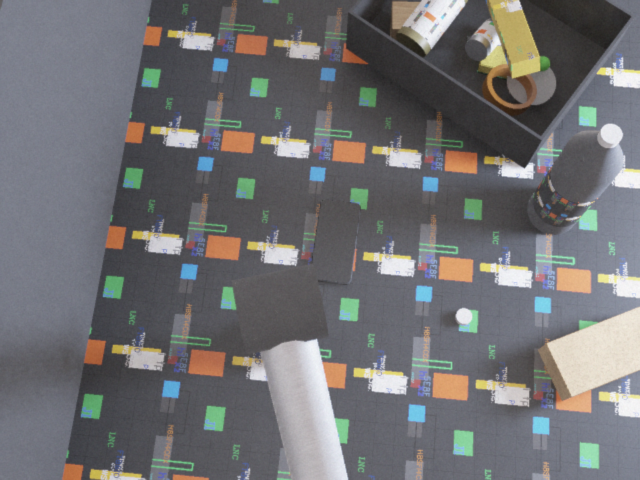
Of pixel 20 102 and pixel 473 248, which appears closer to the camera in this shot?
pixel 20 102

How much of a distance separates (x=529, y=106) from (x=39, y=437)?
3.167 ft

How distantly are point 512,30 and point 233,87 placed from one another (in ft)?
1.660

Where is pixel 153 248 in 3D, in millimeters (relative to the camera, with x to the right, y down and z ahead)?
(-287, 15, 1445)

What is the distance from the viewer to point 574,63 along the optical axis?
155.9 centimetres

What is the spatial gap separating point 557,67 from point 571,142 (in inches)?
14.25

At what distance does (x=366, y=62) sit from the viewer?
1561 millimetres

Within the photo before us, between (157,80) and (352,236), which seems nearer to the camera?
(352,236)

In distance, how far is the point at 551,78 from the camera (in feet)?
4.953

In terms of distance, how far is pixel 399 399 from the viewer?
1.365m

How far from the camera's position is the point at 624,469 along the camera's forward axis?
1.332 metres

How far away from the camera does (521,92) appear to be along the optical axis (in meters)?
1.506

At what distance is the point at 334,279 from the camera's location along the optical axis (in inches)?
55.92

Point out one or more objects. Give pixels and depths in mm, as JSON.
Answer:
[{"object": "bottle", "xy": [482, 41], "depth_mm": 1452}, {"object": "phone", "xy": [336, 241], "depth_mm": 1442}]

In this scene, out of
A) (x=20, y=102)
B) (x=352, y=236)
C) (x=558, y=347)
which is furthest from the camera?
(x=352, y=236)

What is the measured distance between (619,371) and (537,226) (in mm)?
281

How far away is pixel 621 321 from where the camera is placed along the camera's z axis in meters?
1.351

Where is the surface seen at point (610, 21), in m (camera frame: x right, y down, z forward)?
(0.520, -0.391, 1.500)
